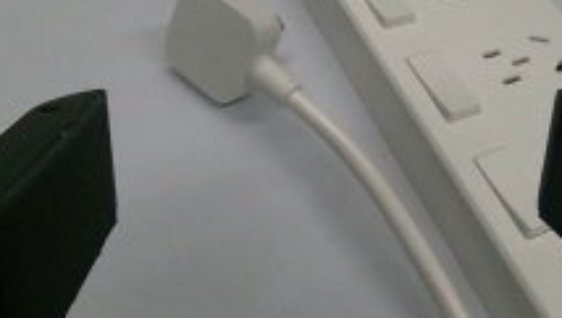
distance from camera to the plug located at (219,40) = 19.5 cm
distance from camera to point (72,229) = 8.6 cm
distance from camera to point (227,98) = 20.2 cm
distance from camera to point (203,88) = 20.6 cm
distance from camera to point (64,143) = 8.4 cm
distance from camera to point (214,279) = 17.9 cm
